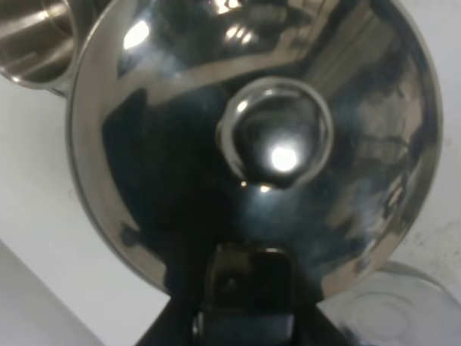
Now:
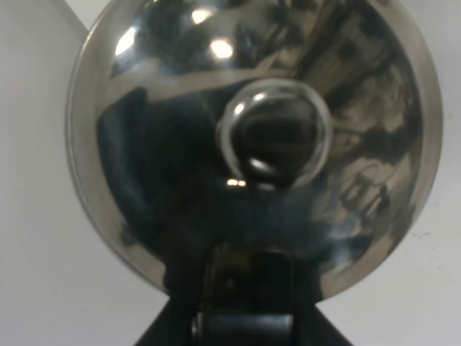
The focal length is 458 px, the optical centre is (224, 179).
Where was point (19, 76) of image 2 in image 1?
out of view
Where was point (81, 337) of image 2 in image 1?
out of view
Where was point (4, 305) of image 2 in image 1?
out of view
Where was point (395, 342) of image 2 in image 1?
out of view
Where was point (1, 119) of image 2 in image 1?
out of view
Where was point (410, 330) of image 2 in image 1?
out of view
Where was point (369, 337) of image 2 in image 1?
out of view
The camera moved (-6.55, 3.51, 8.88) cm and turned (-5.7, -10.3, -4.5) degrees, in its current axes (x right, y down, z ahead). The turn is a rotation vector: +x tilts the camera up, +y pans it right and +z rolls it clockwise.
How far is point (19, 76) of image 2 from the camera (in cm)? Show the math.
In image 1: out of view, so can't triangulate
Depth ≈ 31.7 cm
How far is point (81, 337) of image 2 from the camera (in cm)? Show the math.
In image 1: out of view, so can't triangulate
Depth ≈ 34.9 cm
